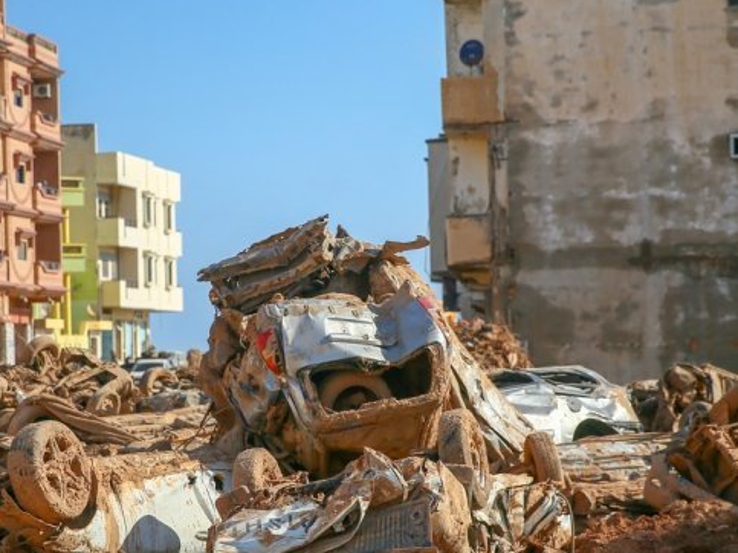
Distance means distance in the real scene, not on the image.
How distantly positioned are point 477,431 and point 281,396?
6.48ft

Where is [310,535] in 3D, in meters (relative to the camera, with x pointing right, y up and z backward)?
(-0.38, -1.69, -11.83)

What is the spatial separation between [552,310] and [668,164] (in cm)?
358

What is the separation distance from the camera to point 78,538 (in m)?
12.5

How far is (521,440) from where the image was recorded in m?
17.3

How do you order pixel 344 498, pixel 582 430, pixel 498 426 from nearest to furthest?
pixel 344 498 < pixel 498 426 < pixel 582 430

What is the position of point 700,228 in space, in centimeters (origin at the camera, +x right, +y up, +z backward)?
(635, 92, -3501)

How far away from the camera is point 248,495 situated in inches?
507

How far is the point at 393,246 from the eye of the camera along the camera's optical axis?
1863 centimetres

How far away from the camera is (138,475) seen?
1374 centimetres

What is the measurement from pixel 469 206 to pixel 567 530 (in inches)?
904

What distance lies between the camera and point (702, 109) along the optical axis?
35.0 metres

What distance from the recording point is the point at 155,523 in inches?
536

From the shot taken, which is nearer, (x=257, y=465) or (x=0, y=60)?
(x=257, y=465)

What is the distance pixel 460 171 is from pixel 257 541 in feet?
81.5

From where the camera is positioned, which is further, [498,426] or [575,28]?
[575,28]

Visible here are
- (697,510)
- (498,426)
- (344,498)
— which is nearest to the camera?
(344,498)

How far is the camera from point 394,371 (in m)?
15.5

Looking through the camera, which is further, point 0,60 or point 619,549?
point 0,60

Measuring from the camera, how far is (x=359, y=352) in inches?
604

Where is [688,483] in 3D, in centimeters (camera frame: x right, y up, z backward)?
(266, -173, -1522)

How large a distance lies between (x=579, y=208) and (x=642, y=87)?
8.53 ft

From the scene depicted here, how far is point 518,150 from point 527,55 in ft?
6.00
